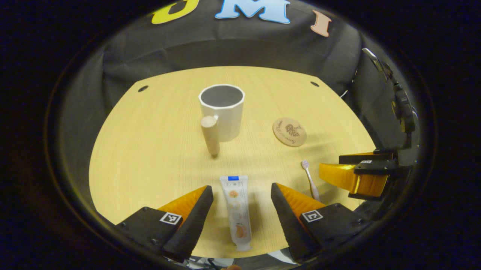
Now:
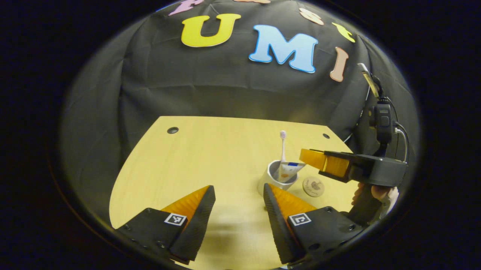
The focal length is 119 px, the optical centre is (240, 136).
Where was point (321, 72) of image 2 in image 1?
[299, 24]
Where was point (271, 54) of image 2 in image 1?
[238, 10]
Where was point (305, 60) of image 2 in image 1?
[277, 13]
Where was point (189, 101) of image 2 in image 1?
[161, 63]
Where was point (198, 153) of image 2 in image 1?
[158, 102]
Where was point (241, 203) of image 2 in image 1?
[183, 144]
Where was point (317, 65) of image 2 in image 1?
[292, 18]
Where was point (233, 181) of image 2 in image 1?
[182, 121]
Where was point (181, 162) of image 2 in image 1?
[142, 113]
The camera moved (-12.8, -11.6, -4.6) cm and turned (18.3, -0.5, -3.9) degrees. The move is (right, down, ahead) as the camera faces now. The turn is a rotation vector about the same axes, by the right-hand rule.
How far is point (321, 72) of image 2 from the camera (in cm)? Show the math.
Match in image 1: (299, 24)
Lens distortion: too large to triangulate
Depth ≈ 49.9 cm
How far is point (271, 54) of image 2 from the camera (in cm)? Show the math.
Match in image 1: (238, 10)
Lens distortion: too large to triangulate
Depth ≈ 47.7 cm
